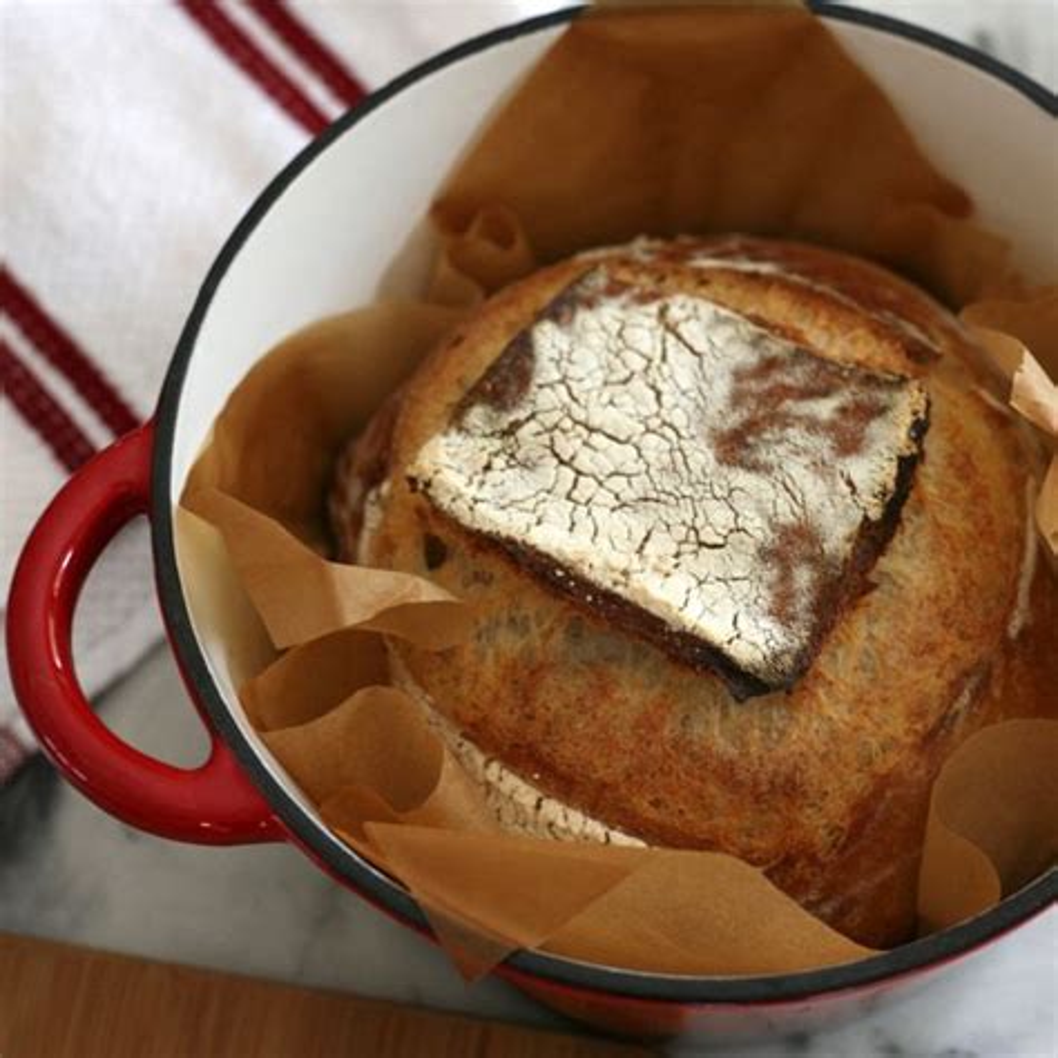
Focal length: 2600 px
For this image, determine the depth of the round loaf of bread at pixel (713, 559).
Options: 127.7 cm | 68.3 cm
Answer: 68.3 cm
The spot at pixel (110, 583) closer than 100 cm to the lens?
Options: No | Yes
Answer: Yes
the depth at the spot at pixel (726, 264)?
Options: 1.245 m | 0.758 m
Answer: 0.758 m
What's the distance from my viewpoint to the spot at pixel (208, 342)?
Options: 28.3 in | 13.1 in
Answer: 28.3 in
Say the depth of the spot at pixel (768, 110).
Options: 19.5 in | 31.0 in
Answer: 31.0 in
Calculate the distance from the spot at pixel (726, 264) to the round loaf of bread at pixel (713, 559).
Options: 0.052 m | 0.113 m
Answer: 0.113 m
